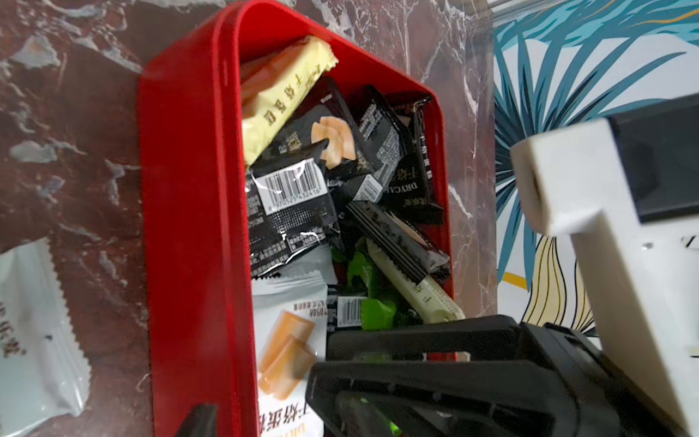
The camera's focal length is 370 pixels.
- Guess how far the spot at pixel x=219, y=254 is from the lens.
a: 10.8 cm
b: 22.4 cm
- a
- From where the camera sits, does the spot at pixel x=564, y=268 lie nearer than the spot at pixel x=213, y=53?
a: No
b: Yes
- a
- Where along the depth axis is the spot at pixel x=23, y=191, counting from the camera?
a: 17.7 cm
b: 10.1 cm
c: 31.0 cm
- b
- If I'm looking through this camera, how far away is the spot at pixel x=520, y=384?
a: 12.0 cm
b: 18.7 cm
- a
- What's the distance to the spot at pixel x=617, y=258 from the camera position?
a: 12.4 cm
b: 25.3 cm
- a
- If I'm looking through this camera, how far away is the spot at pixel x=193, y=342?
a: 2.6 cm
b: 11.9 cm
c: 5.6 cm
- b
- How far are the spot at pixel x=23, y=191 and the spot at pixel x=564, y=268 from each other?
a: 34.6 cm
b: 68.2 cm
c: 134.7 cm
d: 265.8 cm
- b
